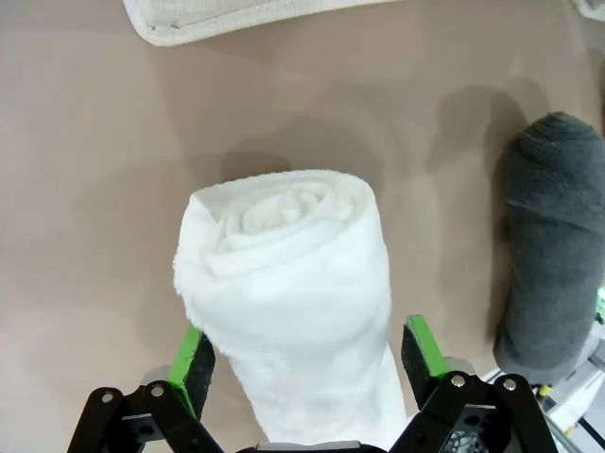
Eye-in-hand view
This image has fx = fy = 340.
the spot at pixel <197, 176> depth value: 0.156 m
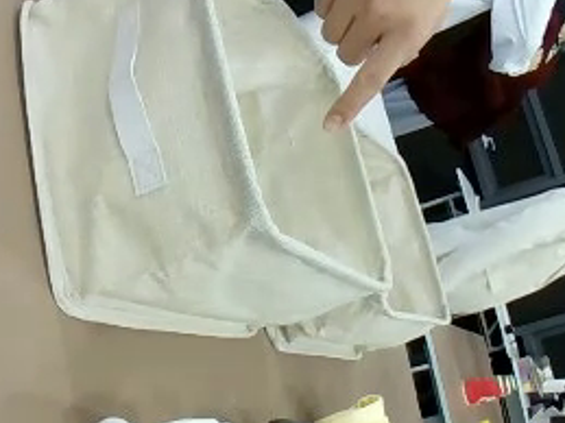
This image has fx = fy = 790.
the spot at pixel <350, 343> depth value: 0.831 m
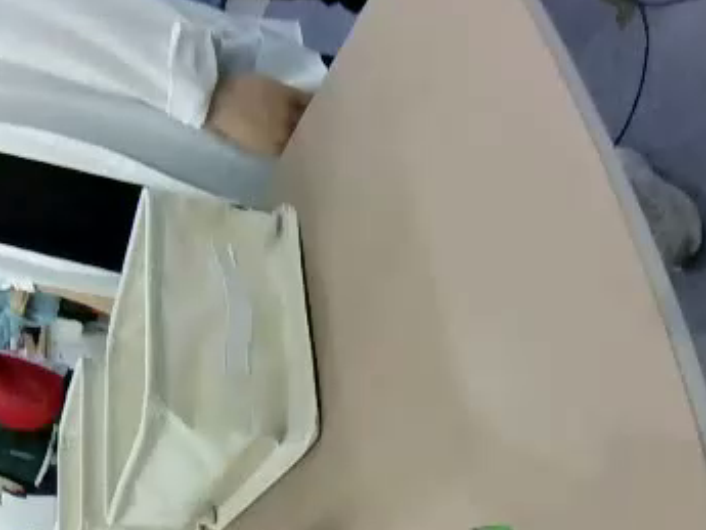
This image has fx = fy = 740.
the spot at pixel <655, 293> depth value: 0.288 m
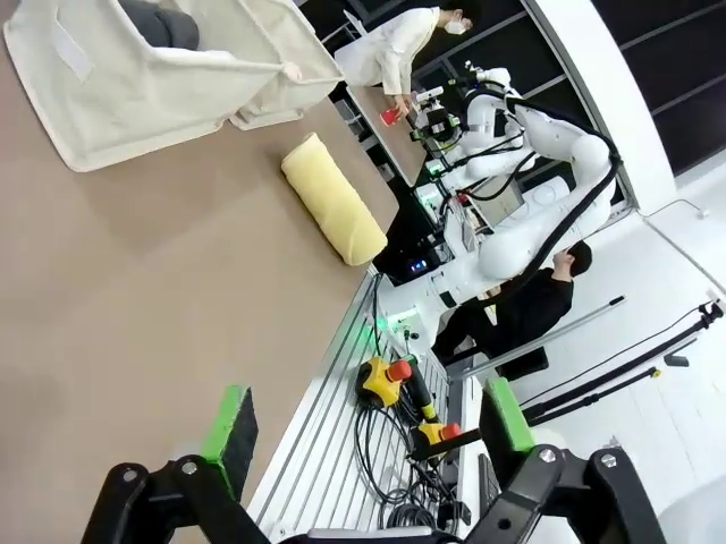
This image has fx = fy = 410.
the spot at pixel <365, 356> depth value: 0.894 m
